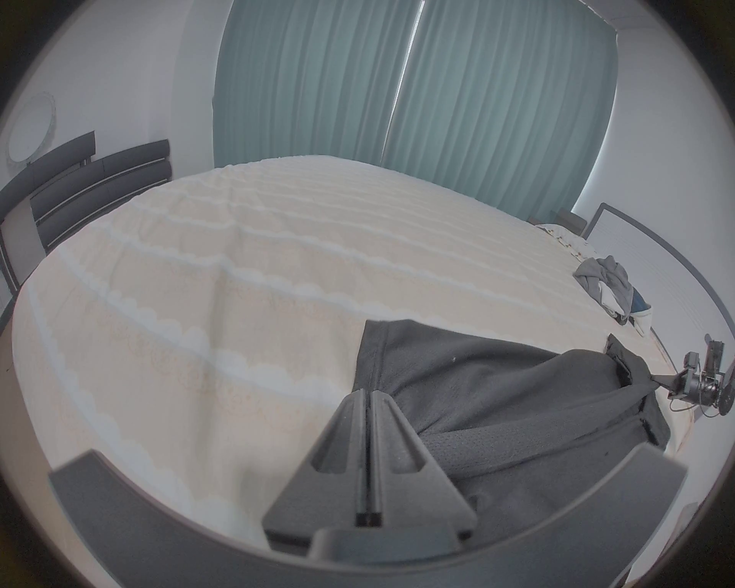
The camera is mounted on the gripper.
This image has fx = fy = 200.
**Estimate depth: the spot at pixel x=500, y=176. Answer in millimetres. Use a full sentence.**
From where the picture was taken, the spot at pixel x=500, y=176 is about 1216mm away.

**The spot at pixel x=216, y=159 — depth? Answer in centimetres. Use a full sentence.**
The spot at pixel x=216, y=159 has a depth from the camera of 143.3cm.

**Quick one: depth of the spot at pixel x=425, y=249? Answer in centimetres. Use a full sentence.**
Relative to the camera, the spot at pixel x=425, y=249 sits at a depth of 27.7cm.

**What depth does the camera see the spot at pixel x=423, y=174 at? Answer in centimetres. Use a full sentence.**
From the viewpoint of this photo, the spot at pixel x=423, y=174 is 133.7cm away.

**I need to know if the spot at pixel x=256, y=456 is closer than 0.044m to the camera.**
No

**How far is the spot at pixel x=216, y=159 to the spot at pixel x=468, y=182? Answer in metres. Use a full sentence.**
Taking depth into account, the spot at pixel x=216, y=159 and the spot at pixel x=468, y=182 are 2.323m apart.

